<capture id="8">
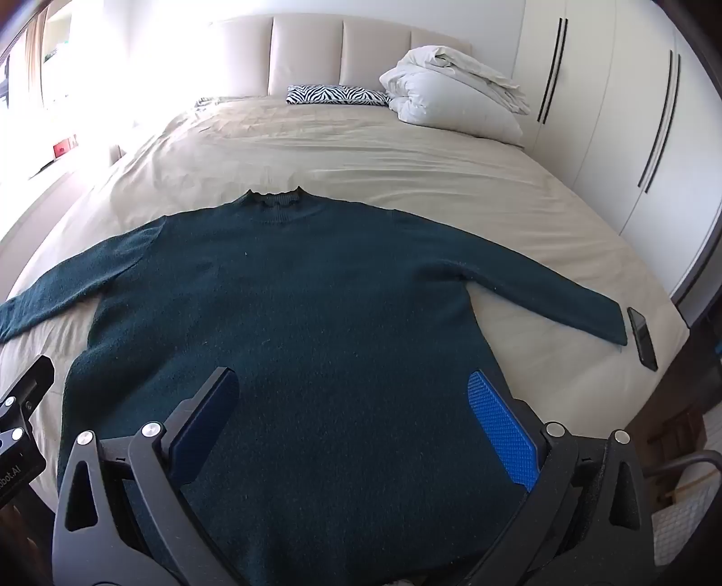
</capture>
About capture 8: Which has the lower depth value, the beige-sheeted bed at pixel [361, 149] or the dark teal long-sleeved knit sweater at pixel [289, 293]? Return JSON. {"estimate": "dark teal long-sleeved knit sweater"}
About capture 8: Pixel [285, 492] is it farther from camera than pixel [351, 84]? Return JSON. {"estimate": false}
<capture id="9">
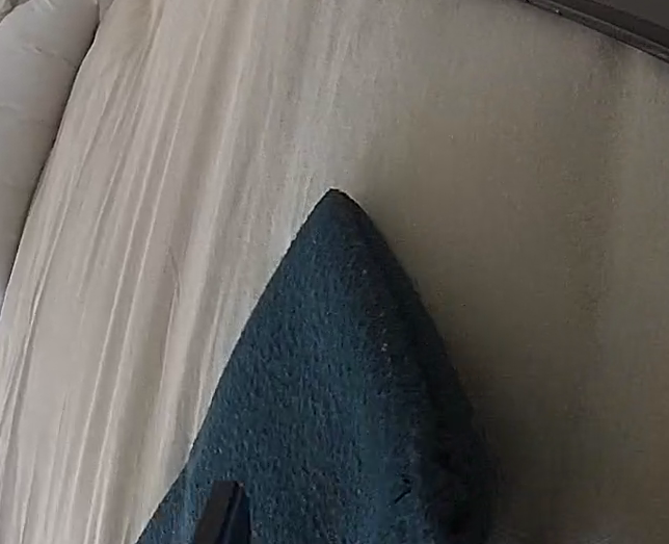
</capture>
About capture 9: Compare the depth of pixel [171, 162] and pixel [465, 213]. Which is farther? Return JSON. {"estimate": "pixel [171, 162]"}
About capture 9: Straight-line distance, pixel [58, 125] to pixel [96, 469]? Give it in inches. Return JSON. {"estimate_in": 35.4}
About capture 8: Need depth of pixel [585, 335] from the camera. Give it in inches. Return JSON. {"estimate_in": 12.4}
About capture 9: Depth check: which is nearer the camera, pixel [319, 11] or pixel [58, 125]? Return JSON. {"estimate": "pixel [319, 11]"}
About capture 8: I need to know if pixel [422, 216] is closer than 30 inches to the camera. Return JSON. {"estimate": true}
